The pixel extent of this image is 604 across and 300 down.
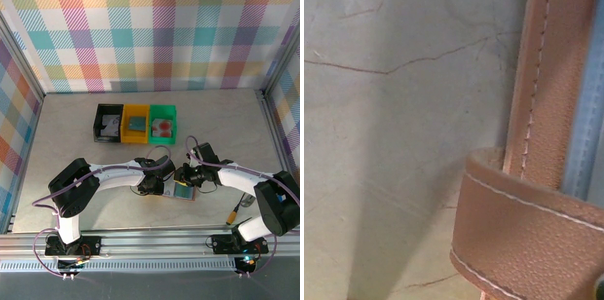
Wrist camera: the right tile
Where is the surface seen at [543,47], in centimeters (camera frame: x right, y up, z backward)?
(1.7, 2.0, -7.8)

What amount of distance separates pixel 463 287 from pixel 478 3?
0.205 ft

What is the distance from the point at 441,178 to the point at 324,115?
0.03 m

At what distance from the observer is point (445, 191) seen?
0.08 metres

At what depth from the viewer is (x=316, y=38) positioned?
2.88 inches

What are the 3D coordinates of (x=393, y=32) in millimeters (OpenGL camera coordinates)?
(-12, 23, -75)

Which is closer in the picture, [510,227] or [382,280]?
[510,227]

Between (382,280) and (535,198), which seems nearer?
(535,198)

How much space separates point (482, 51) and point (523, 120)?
0.02 m

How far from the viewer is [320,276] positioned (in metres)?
0.08

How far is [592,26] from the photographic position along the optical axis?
0.07 meters

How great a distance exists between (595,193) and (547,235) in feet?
0.08

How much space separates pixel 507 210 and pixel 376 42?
0.04 metres

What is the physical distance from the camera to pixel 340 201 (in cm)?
8.1

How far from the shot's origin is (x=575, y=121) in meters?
0.08

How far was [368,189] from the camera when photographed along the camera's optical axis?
0.267 feet

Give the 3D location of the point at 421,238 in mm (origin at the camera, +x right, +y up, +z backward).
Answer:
(-7, -20, -86)

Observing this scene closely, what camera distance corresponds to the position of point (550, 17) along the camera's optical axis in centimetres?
7.7

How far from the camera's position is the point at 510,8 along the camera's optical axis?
0.08m

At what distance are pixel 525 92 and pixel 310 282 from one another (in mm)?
64
